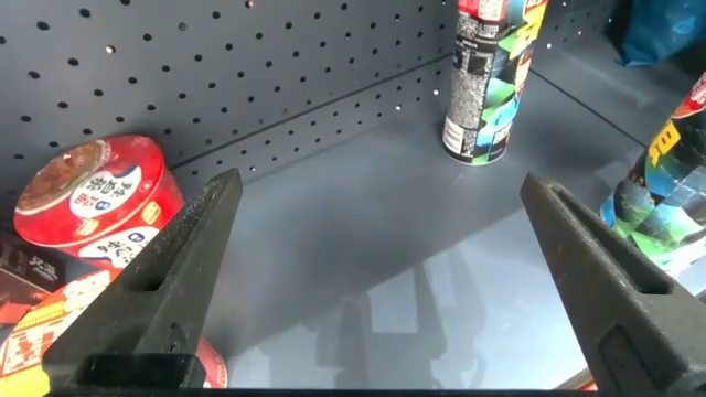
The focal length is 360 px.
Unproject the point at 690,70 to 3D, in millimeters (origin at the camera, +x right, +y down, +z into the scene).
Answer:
(397, -157, 420)

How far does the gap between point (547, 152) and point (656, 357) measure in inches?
12.88

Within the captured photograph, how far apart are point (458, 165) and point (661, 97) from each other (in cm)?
25.6

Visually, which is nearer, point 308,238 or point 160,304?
point 160,304

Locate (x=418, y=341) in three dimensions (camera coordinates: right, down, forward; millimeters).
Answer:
(46, 99, 256)

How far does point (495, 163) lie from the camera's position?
350 millimetres

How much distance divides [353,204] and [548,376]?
198 mm

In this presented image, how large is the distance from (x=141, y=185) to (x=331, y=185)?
0.166 meters

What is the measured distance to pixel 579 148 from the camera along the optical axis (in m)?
0.356

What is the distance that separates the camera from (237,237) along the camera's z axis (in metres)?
0.323

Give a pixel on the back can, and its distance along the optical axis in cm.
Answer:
[485,77], 28.5 cm

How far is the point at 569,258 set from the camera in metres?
0.097

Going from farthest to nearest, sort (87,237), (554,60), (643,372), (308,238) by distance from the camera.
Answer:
(554,60) > (308,238) > (87,237) > (643,372)

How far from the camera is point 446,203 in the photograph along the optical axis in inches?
12.81

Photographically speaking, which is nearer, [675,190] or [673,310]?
[673,310]

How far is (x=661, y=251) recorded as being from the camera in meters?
0.245

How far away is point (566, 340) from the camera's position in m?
0.248

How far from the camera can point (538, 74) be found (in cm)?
43.2
